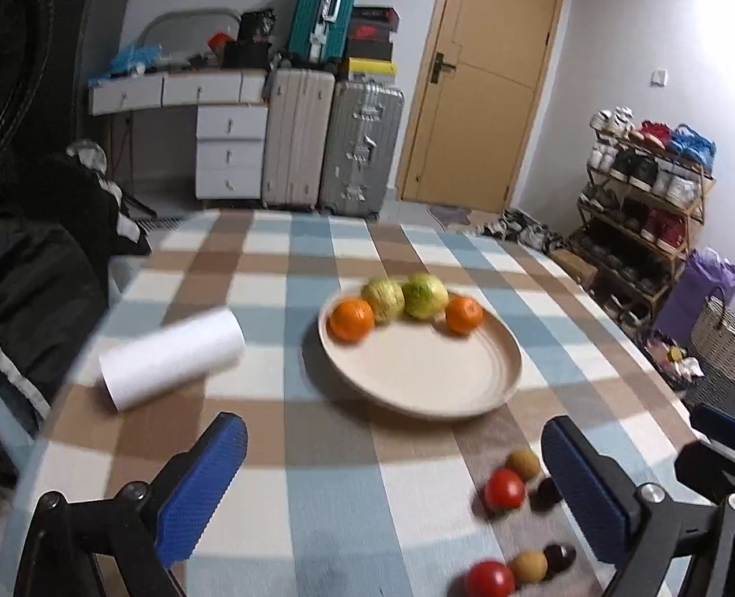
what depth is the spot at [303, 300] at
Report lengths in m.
I'd estimate 0.460 meters.
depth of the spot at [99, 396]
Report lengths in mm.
I'd say 263 millimeters.
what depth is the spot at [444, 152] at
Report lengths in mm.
Somewhere near 2677 millimeters.
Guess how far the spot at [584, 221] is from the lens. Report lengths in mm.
2013 millimeters, roughly.
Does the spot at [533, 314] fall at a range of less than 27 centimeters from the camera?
no
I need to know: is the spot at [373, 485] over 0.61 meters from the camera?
no
